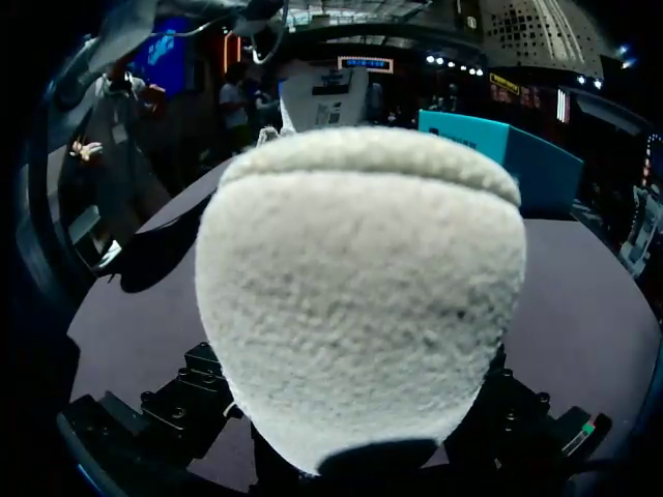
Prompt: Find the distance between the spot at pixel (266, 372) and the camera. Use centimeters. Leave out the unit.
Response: 4.2

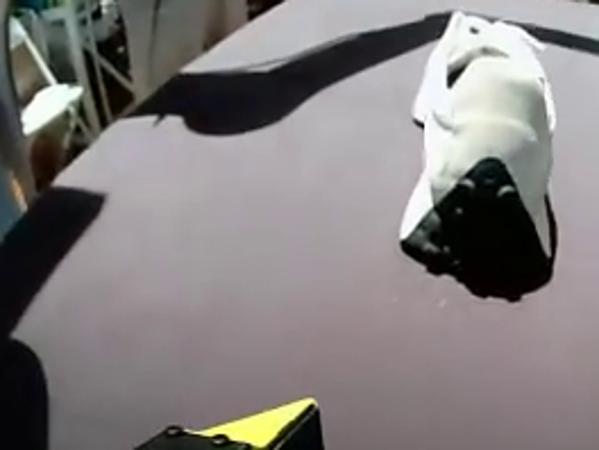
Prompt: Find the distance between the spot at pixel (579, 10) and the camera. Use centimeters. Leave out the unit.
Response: 75.2

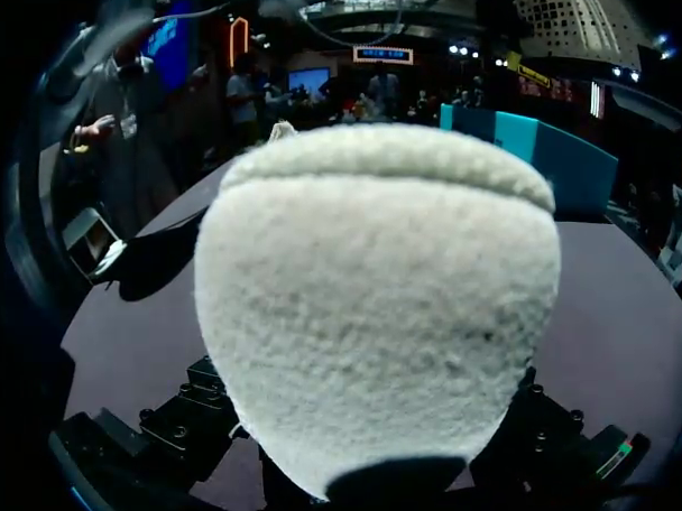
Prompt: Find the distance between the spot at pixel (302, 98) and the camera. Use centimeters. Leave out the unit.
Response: 255.0

